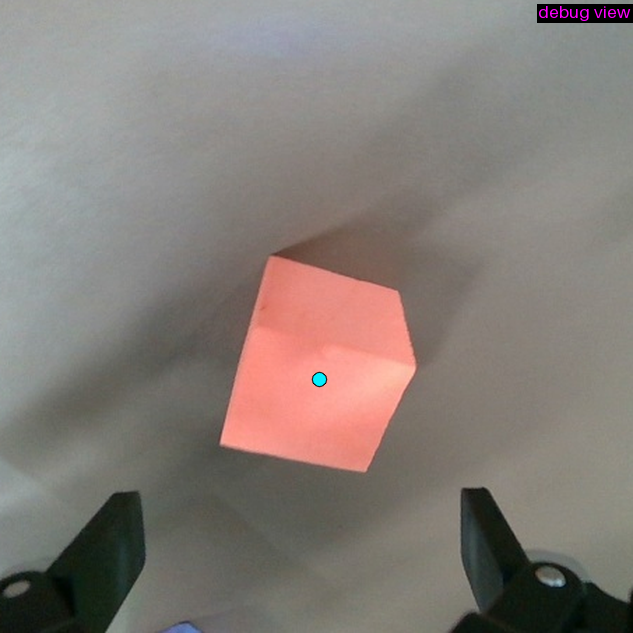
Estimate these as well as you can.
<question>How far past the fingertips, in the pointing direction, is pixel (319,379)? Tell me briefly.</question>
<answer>23 mm in the pointing direction.</answer>
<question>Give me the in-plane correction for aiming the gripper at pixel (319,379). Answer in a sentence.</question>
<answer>That's 4 mm right and 30 mm up.</answer>
